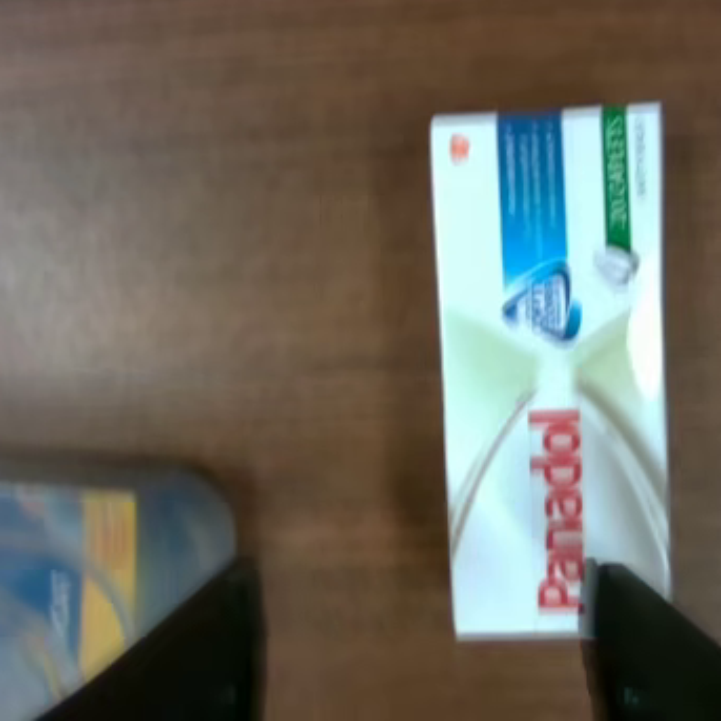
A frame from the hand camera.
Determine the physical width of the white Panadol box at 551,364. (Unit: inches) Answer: Just about 2.0in.
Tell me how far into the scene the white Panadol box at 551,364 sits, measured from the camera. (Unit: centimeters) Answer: That's 15.9cm.
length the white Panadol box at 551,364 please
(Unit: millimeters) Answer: Looks like 122mm.
